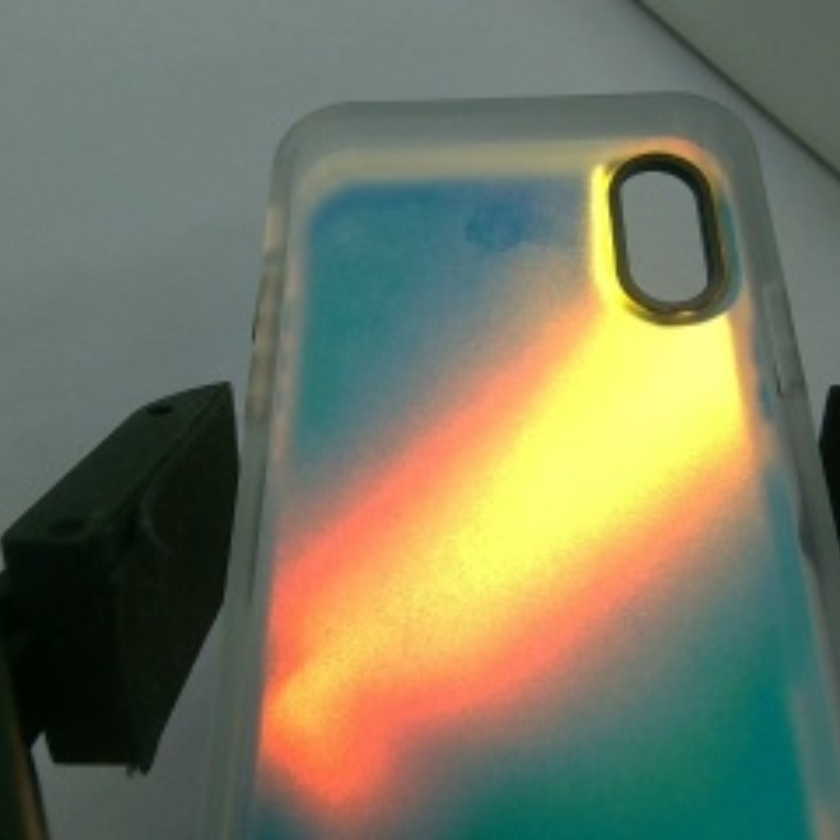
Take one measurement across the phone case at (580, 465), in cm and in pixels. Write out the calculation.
Actual span ≈ 6.4 cm
Opposite edges: (243, 465), (817, 465)
Span in pixels = 817 - 243 = 574 px
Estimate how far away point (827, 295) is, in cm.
26.9
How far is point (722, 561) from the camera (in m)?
0.079
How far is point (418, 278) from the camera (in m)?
0.093
